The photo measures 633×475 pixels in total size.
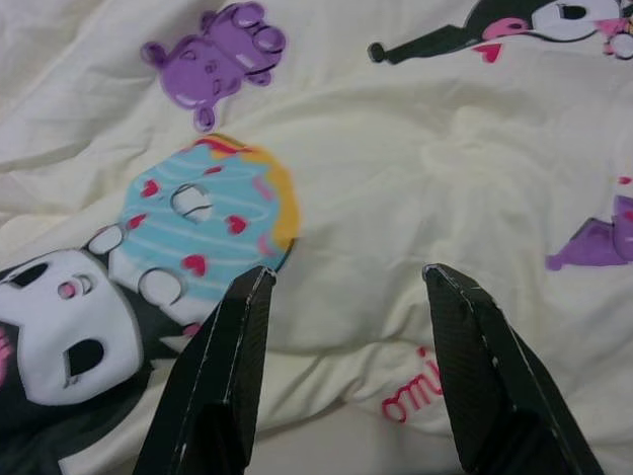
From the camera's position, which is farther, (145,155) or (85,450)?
(145,155)

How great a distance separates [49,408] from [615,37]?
48.4 cm

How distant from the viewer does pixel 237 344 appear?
0.079 metres

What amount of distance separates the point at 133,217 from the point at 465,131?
0.245 m

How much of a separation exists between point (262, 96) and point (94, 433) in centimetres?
26.2

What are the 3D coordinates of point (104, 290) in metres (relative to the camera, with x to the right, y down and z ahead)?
(-0.119, 0.030, 0.235)

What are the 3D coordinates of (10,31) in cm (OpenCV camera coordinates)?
(-25.4, -17.1, 34.8)

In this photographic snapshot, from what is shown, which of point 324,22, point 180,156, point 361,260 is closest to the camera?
point 361,260

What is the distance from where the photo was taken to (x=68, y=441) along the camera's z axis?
24.2 centimetres

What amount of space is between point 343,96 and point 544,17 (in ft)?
0.689

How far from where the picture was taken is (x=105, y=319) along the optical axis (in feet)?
0.759

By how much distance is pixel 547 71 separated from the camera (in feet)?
1.100

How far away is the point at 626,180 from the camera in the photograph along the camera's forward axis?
11.98 inches

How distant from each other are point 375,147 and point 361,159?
0.016 m

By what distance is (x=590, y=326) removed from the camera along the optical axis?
27.5cm

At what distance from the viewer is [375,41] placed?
381 mm

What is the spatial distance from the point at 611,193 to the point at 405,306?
0.175m

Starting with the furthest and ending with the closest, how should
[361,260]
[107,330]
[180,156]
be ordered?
[180,156] → [361,260] → [107,330]

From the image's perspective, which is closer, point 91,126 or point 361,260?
point 361,260

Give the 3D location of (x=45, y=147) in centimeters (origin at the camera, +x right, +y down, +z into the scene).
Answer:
(-20.1, -6.7, 30.9)

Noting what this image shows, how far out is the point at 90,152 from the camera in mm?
316

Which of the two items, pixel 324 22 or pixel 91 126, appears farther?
pixel 324 22

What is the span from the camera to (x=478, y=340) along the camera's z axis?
0.265 ft
